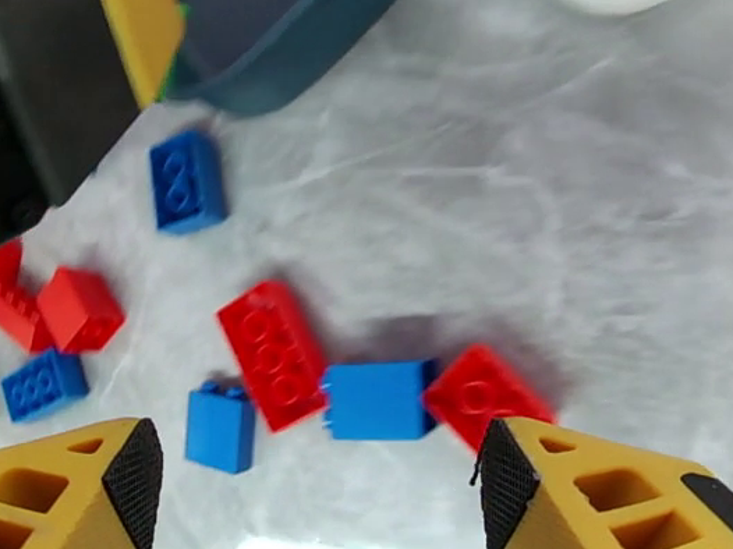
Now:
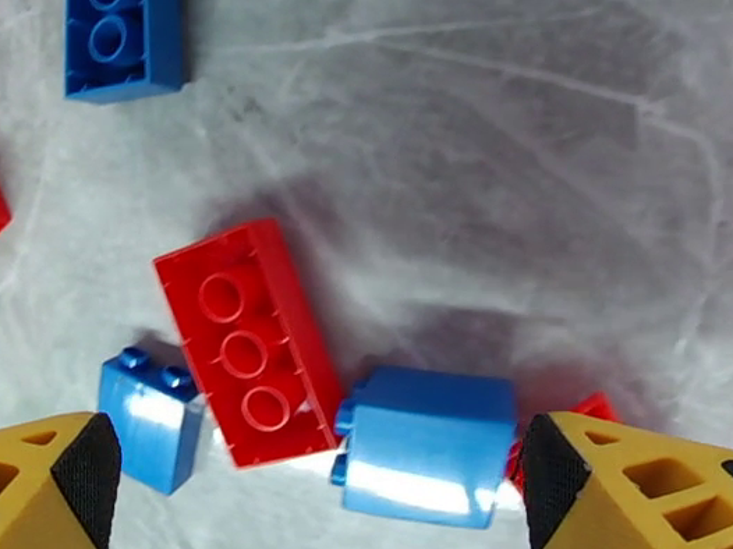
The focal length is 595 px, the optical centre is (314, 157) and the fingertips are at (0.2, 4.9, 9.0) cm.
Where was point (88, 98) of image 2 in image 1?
[170, 231]
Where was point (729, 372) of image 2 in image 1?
[597, 328]
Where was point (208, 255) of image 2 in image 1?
[245, 304]
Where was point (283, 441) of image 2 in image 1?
[298, 409]
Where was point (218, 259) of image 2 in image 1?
[251, 305]
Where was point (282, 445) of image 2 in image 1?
[298, 412]
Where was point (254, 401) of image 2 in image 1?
[278, 386]
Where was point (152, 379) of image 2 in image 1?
[220, 394]
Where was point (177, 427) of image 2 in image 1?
[238, 422]
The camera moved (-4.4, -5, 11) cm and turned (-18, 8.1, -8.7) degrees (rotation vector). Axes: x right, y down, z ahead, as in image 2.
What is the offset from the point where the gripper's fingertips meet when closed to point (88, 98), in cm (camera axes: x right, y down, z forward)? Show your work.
Same point in image 1: (170, 231)
Lens distortion: small
Corrected for the turn = (170, 231) rotated by (18, -8.1, 8.7) degrees = (78, 11)
Shift in y = 11 − 98 = -87 px
Pixels from centre = 11 − 157 = -146 px
Depth = (focal length × move down − pixels from centre × move ahead) / shift = (595 × (-5) − (-146) × 11) / (-87) = (-2975 − (-1606)) / (-87) = -1369 / (-87) = 15.7 cm
Right of the camera ≈ -6.4 cm
Down from the camera ≈ -1.7 cm
From the fingertips = (right, down, depth) − fingertips = (-6.4, -1.7, 15.7) − (0.2, 4.9, 9.0) = (-6.6, -6.6, 6.7) cm
Between the fingers? no
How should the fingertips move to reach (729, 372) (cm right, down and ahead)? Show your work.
Same point in image 1: (597, 328)
Lens distortion: too large to triangulate
Depth by eye ≈ 12.9 cm
Right of the camera ≈ 12.1 cm
Down from the camera ≈ 6.3 cm
From the fingertips = (right, down, depth) − fingertips = (12.1, 6.3, 12.9) − (0.2, 4.9, 9.0) = (11.9, 1.4, 3.9) cm
Between the fingers? no
